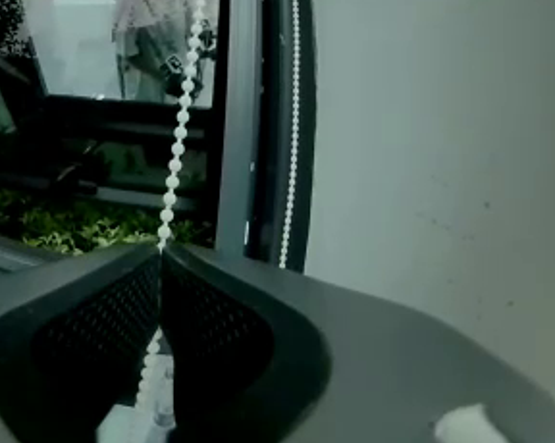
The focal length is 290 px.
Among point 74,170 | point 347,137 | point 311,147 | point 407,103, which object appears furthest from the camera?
point 74,170

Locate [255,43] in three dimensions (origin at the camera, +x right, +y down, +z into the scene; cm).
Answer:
(-1.3, -18.2, 27.0)

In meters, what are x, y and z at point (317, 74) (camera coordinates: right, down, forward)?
(0.043, -0.131, 0.256)

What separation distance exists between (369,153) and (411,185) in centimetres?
4.6

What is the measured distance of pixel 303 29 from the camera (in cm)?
24.4

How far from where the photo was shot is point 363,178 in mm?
198

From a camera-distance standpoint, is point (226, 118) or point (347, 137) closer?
point (347, 137)

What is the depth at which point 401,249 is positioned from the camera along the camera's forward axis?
0.162m

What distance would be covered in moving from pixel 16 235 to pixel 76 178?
264 millimetres

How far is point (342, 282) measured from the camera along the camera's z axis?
0.226 m

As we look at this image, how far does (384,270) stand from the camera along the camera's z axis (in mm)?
176

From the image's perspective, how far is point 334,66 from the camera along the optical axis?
0.223 m

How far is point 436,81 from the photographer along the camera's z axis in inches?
4.90

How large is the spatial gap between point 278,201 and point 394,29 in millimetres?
168

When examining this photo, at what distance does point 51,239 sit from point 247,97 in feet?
2.141

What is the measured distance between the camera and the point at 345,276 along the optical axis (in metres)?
0.220

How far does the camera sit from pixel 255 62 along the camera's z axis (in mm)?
275

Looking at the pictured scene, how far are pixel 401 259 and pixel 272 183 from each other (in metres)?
0.147

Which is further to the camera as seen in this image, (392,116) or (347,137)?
(347,137)

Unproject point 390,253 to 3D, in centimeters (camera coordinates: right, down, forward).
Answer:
(6.1, 1.9, 17.2)

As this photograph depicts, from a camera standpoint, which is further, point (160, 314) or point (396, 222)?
point (396, 222)

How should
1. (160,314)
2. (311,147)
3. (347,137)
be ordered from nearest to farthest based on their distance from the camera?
1. (160,314)
2. (347,137)
3. (311,147)

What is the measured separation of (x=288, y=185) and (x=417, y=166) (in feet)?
0.454
